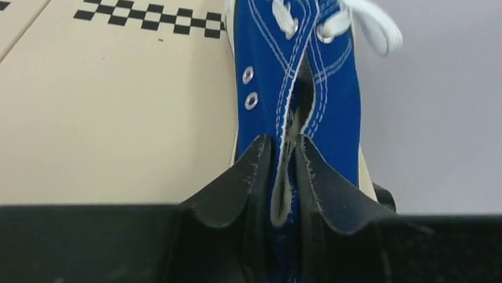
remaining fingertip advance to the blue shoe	6.8 centimetres
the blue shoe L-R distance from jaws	right by 0.4 centimetres
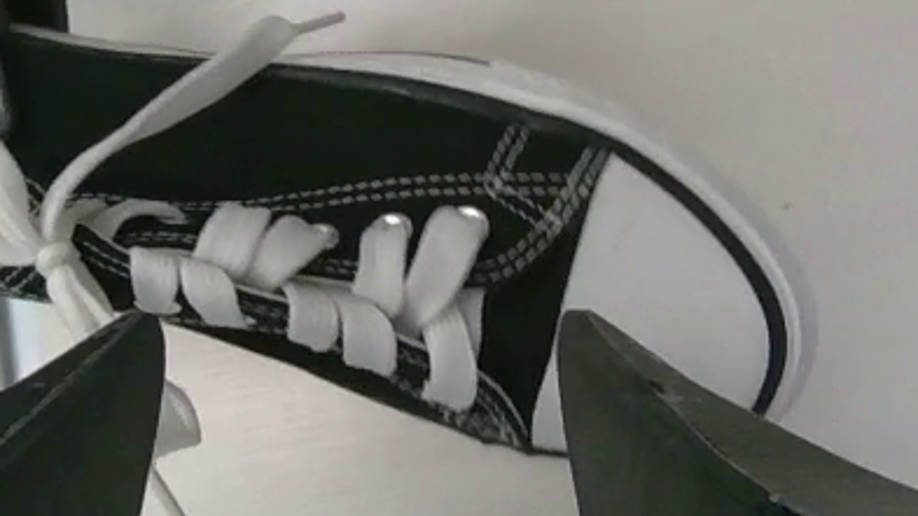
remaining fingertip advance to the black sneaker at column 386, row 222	3.8 centimetres
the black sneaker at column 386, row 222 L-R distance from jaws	right by 0.5 centimetres
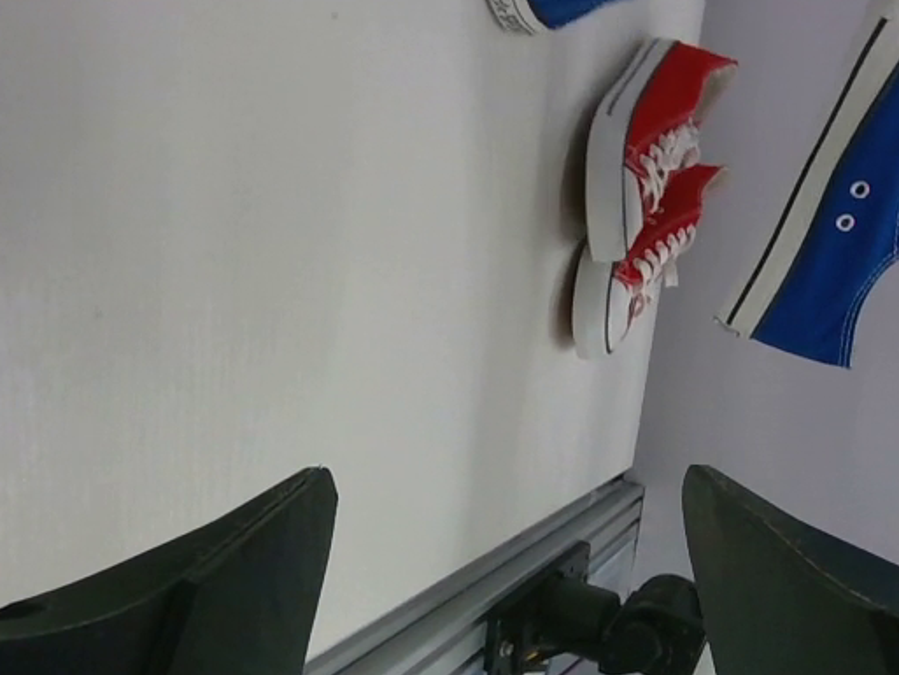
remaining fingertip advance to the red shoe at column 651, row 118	40.7 centimetres
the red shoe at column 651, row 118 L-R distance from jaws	right by 10.7 centimetres
